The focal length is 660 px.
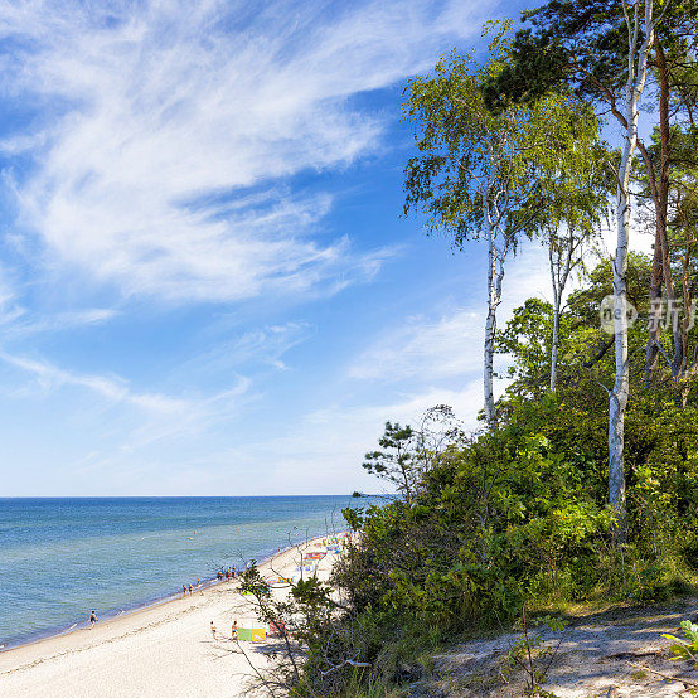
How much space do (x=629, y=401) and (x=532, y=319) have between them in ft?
37.4

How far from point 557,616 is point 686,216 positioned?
491 inches

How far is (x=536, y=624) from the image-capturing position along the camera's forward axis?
7.38 metres

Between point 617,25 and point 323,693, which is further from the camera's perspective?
point 617,25

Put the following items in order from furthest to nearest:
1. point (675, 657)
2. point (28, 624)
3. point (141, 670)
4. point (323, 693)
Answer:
point (28, 624) → point (141, 670) → point (323, 693) → point (675, 657)

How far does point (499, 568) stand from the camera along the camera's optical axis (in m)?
8.03

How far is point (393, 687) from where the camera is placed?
695cm

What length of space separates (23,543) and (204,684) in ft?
210

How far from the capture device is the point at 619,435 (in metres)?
8.82

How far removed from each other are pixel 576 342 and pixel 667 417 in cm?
1086

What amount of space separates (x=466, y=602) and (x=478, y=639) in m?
0.59

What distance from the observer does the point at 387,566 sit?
9532 mm

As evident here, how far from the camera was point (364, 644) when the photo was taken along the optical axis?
8340 mm

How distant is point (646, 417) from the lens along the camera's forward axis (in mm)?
9700

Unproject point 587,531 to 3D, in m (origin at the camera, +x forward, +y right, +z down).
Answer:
(8.31, 2.99, 2.26)

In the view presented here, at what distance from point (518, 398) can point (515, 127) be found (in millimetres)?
7085

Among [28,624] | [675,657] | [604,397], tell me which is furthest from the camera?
[28,624]

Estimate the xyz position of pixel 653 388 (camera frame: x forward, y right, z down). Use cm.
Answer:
(1098, 511, 65)

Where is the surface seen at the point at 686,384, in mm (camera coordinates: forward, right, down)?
(11602, 6000, 627)

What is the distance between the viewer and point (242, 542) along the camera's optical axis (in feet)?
224

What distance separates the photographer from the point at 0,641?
2856cm

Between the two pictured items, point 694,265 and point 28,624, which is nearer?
point 694,265

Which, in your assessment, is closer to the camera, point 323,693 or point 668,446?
point 323,693
